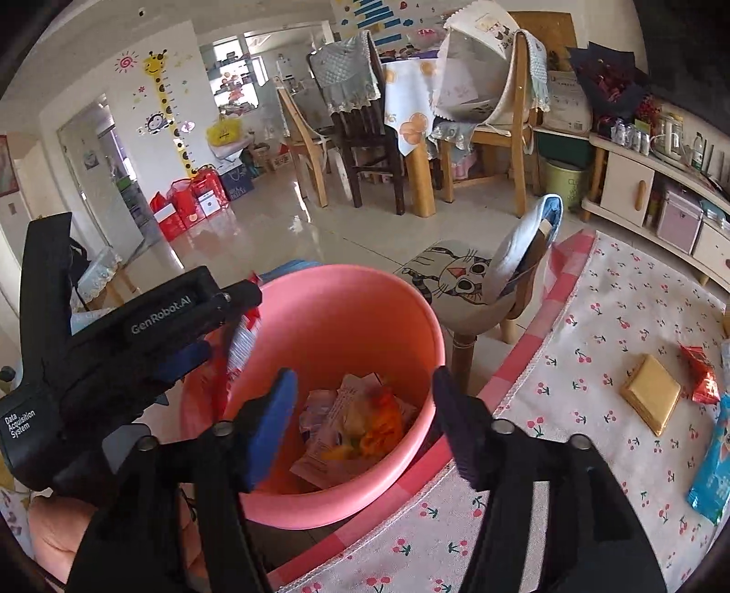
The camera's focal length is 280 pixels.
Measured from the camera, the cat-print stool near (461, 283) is 560 millimeters away.
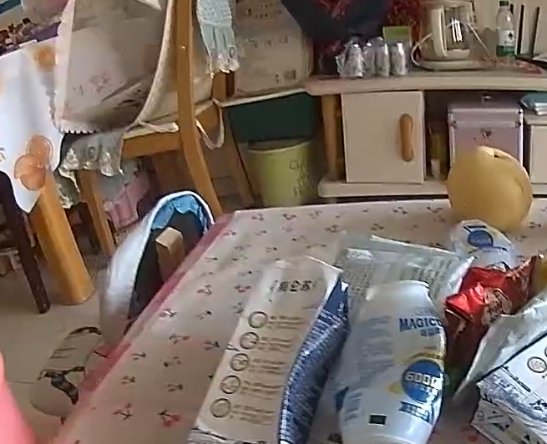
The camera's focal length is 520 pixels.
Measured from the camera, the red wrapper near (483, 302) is 249 millimeters away.
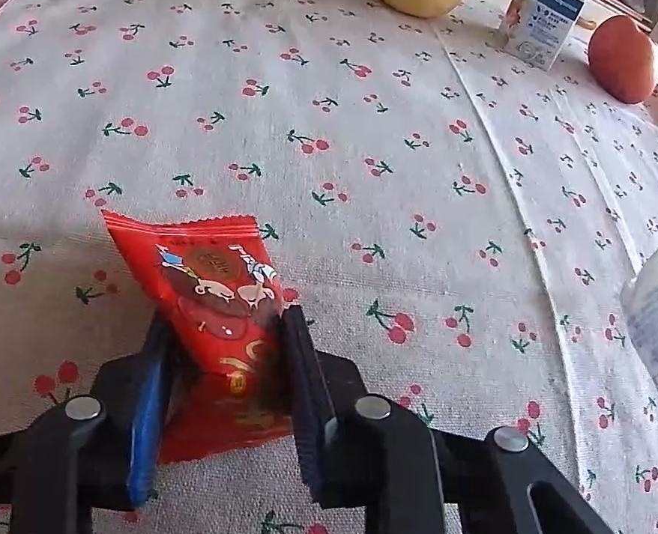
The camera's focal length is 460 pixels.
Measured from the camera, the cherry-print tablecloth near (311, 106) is 209 millimeters away.
